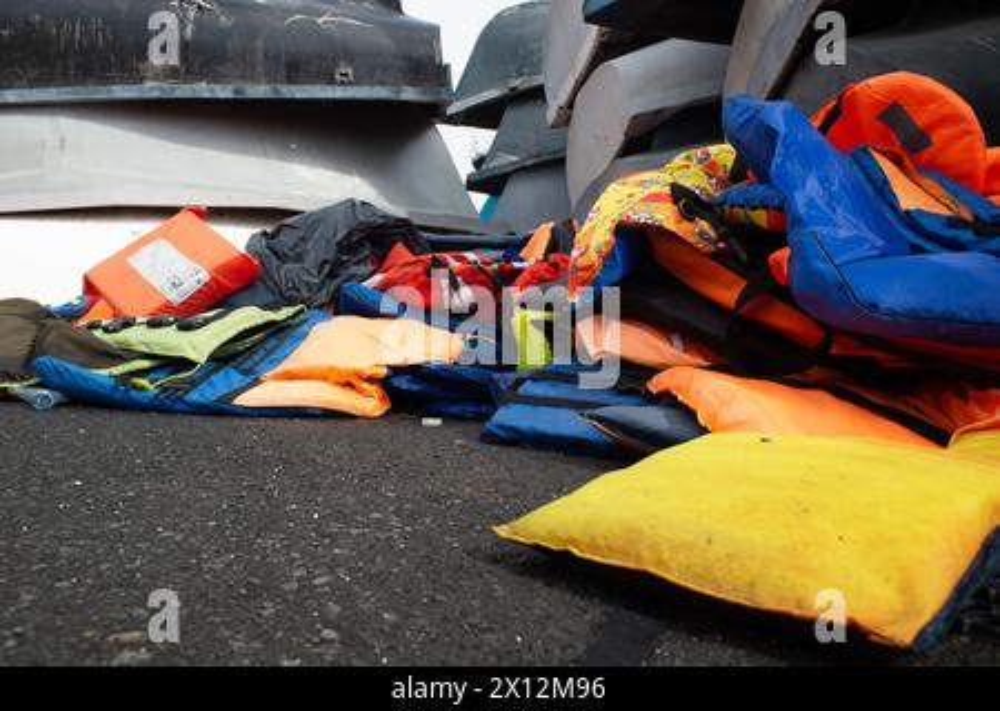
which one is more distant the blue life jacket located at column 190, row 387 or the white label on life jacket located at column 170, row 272 The white label on life jacket, I'd say.
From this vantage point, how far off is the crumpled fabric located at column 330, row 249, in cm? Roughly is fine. It's 288 centimeters away.
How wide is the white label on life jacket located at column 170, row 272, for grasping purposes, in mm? That'd be about 93 millimeters.
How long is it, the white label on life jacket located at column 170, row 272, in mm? I'd put the white label on life jacket located at column 170, row 272 at 156 millimeters.
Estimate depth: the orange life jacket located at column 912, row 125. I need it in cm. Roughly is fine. Estimated at 192 centimeters.
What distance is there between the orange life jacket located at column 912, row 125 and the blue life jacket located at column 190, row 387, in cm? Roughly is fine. Roughly 120 centimeters in a straight line.
